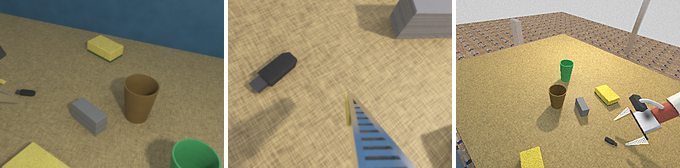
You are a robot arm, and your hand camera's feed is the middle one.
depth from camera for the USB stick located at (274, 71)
about 15.1 centimeters
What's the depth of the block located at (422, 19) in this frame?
about 16.5 centimeters
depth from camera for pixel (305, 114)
about 15.1 centimeters
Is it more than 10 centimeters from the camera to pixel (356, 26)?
yes
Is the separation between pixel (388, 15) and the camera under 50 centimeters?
yes
